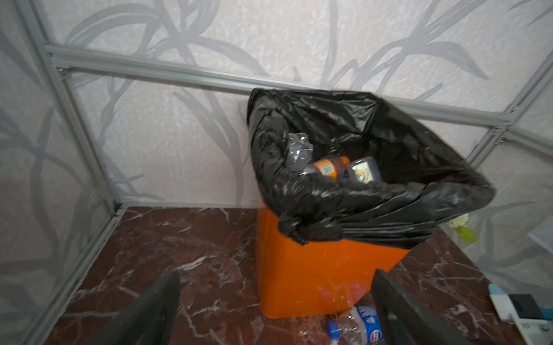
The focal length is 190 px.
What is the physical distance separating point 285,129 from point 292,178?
0.115 meters

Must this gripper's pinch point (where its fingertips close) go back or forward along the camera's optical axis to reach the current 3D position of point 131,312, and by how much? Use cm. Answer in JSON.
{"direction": "back", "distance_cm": 2.6}

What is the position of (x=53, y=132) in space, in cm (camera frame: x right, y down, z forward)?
(-48.7, -8.0, 42.4)

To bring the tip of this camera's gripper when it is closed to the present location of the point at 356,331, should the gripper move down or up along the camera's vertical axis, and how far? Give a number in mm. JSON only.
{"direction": "down", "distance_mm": 257}

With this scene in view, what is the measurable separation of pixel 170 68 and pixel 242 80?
154mm

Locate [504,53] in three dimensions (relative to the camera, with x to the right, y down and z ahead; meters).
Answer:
(0.590, -0.286, 0.497)

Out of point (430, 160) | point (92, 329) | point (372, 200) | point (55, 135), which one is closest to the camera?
point (372, 200)

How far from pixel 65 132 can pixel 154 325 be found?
23.31 inches

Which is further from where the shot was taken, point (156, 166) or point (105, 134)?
point (156, 166)

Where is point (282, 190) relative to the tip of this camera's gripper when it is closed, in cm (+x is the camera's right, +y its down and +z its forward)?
(0.8, -3.5, 9.0)

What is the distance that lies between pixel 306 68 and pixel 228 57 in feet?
0.609

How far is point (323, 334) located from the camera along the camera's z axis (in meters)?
0.420

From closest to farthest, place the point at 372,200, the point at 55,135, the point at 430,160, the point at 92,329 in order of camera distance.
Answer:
the point at 372,200
the point at 430,160
the point at 92,329
the point at 55,135

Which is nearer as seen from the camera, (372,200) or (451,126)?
(372,200)

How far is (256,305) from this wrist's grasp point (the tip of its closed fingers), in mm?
422

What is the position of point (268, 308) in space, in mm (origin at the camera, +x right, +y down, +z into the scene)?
(-13, 265, 401)

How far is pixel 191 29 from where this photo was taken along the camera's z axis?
15.94 inches

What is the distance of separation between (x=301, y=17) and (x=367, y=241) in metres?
0.432

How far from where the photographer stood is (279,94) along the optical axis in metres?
0.397

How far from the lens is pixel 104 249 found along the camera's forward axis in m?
0.490

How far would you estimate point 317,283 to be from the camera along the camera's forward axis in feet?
1.122

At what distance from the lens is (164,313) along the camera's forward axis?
0.083 m

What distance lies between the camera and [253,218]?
63.7 centimetres

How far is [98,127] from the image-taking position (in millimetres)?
488

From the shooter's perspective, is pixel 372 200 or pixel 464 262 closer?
pixel 372 200

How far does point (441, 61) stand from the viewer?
49.7 centimetres

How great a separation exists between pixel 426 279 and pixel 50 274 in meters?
0.967
